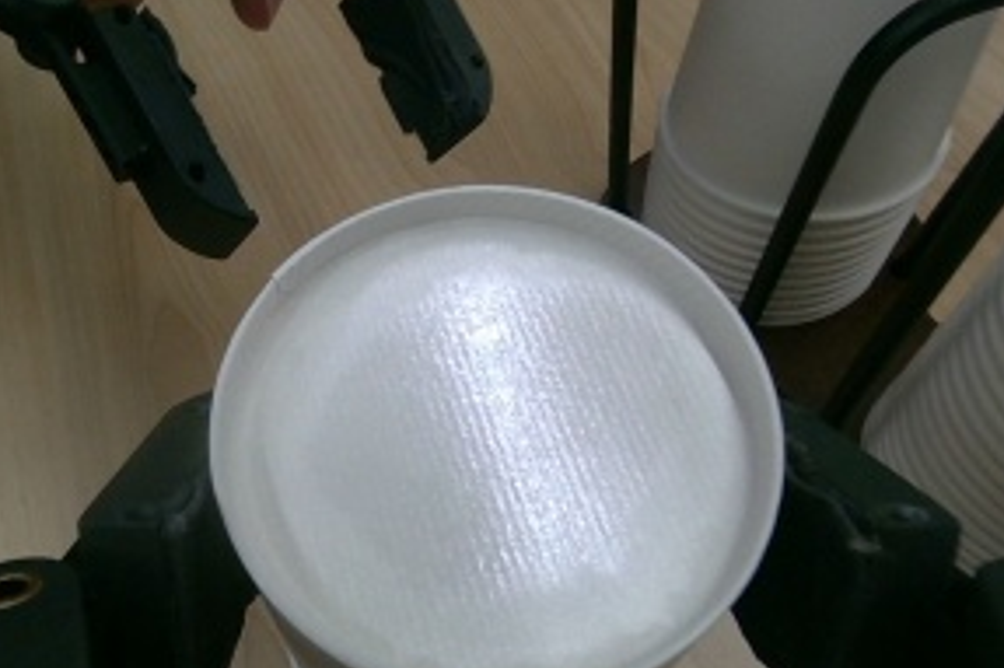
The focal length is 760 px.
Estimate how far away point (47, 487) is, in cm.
25.7
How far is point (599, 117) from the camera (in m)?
0.308
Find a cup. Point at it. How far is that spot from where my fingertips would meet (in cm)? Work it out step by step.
Where the fingertips would meet: pixel (478, 442), depth ≈ 11.2 cm
Cup: pixel (495, 435), depth ≈ 7.7 cm
Forward = object depth − fingertip depth = 7.7 − 11.2 = -3.5 cm
Right of the fingertips ≈ -0.1 cm
Down from the fingertips ≈ -0.3 cm
Straight-line distance = √(forward² + right² + down²) = √((-3.5)² + (-0.1)² + (-0.3)²) = 3.5 cm
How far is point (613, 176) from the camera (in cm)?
24.8
